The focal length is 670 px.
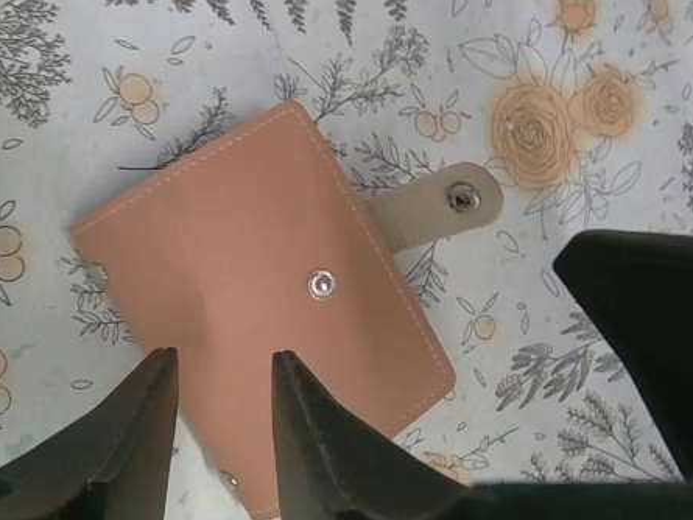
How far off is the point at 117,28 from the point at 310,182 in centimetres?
7.7

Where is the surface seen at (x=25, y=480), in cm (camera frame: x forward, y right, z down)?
(7.1, -3.7, 2.5)

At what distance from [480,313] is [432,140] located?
66 mm

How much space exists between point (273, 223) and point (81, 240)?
2.15 inches

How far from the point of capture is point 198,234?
185mm

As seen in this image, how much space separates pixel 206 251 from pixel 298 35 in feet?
0.287

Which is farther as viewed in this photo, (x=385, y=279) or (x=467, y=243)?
(x=467, y=243)

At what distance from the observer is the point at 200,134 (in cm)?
21.0

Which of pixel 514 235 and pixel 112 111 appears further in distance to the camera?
pixel 514 235

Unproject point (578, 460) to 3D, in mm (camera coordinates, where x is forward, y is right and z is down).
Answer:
(275, 88, 78)

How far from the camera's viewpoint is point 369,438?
0.313 ft

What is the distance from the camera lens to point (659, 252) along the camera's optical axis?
140 millimetres

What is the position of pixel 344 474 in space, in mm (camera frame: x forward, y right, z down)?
(80, 0, 26)

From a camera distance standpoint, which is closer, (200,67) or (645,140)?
(200,67)

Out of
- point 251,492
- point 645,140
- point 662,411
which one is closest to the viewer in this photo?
point 662,411

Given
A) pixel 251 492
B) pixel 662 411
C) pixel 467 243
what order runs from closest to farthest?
1. pixel 662 411
2. pixel 251 492
3. pixel 467 243

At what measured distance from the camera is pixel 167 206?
182mm

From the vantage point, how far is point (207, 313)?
0.187 metres

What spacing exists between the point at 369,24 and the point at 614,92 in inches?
4.44

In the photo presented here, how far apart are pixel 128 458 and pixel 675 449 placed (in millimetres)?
109

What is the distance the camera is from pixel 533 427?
26.6cm

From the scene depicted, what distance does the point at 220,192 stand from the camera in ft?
0.615

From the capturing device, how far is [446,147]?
254 mm
